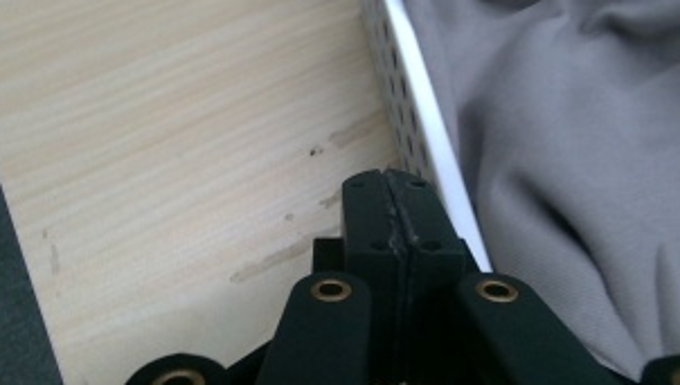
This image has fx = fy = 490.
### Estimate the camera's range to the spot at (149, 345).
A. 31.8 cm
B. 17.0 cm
B

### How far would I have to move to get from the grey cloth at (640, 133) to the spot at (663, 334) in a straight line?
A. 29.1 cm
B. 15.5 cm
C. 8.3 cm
C

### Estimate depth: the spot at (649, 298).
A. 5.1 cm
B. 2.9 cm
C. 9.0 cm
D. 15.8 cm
D

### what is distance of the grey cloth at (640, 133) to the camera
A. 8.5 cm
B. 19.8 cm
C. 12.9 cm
B

